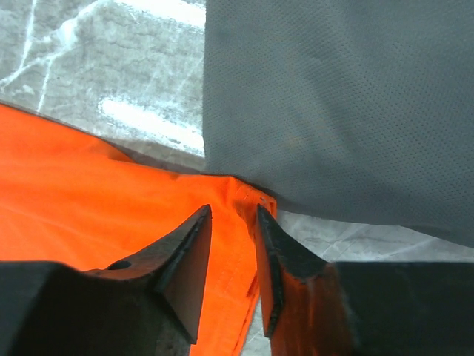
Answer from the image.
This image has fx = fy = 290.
How far in front of the tool tip does the orange cloth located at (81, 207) sit along the gripper's axis, ignoring sideways offset, in centimetres? Just the number.

3.3

how far left-right is the orange cloth relative to the hand
Report lengths in centimetres.

11.0 to the left

